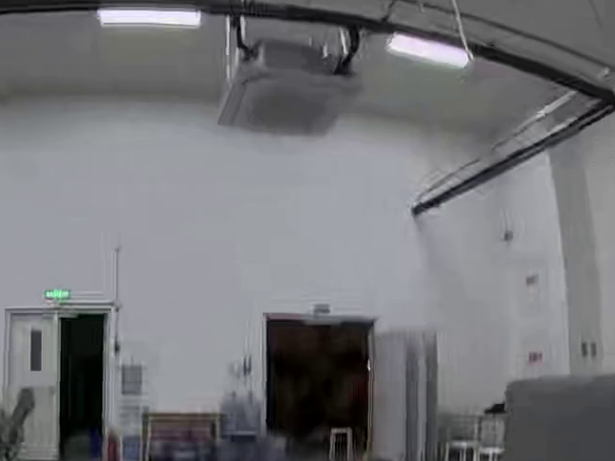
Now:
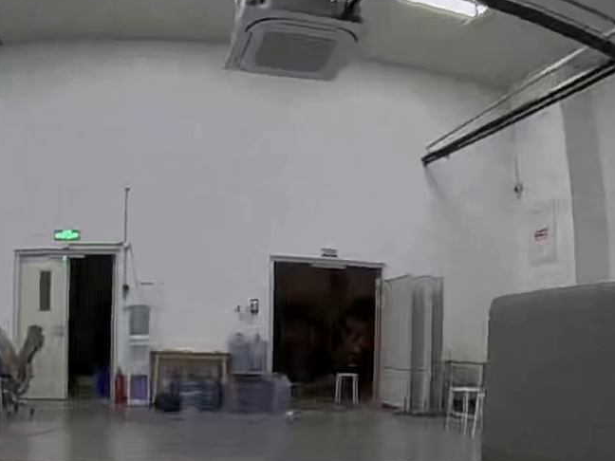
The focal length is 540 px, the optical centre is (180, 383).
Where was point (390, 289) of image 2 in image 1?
[383, 344]
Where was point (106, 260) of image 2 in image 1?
[98, 319]
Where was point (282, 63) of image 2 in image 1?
[274, 119]
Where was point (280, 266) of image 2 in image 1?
[273, 323]
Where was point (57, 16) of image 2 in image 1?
[48, 71]
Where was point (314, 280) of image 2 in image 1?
[306, 335]
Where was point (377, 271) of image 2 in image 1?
[369, 326]
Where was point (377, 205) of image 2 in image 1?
[368, 258]
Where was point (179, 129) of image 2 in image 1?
[170, 186]
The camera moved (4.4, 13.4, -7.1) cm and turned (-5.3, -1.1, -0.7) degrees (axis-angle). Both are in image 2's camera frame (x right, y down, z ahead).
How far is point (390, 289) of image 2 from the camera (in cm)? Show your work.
Same point in image 1: (383, 344)
Lens distortion: too large to triangulate
Estimated depth ≈ 706.9 cm
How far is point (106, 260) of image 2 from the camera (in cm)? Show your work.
Same point in image 1: (98, 319)
Lens distortion: small
Corrected for the turn = (98, 319) rotated by (5.3, 1.1, 0.7) degrees = (109, 267)
Parallax in y = 267 − 260 = 7 px, too small to triangulate
Estimated depth ≈ 728.4 cm
